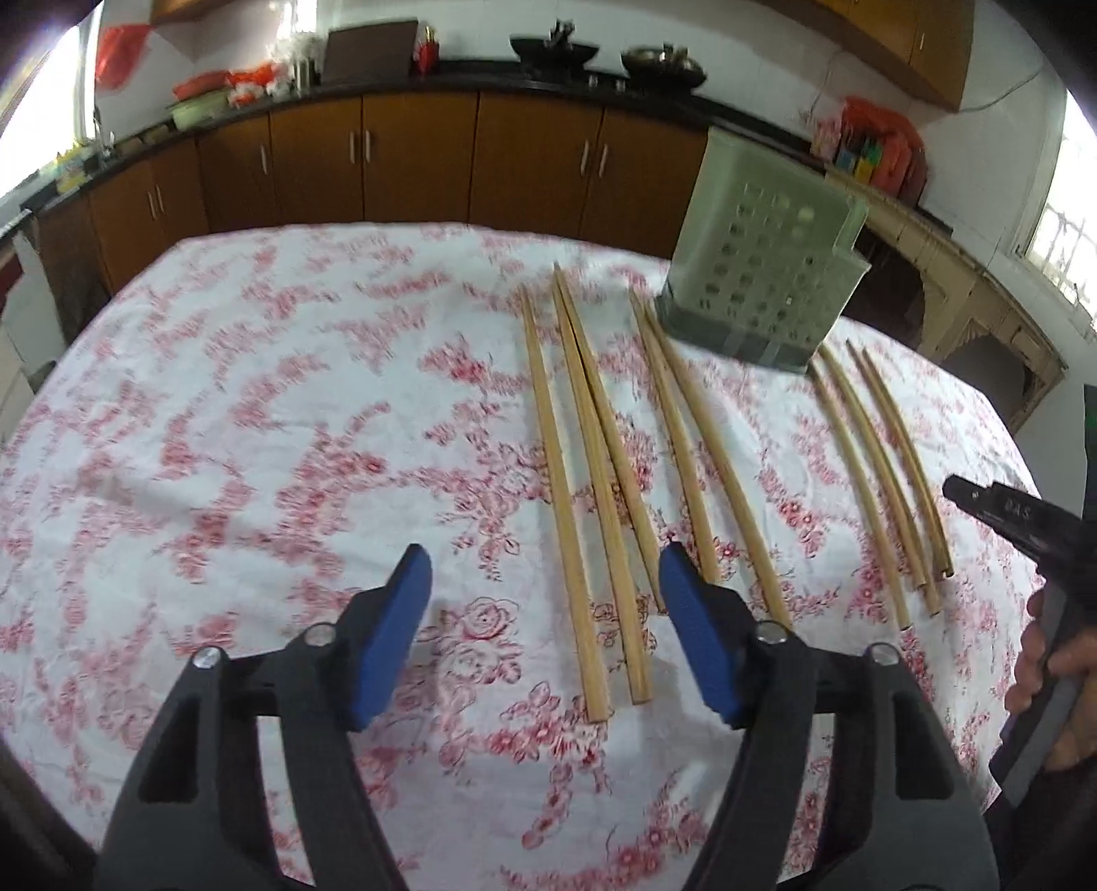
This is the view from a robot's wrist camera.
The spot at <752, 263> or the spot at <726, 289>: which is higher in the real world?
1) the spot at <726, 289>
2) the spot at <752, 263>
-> 2
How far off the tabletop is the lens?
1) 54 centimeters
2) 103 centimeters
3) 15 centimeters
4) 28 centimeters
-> 3
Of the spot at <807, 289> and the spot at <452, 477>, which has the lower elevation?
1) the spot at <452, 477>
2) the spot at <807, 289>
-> 1
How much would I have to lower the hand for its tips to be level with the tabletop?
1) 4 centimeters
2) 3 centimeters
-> 2
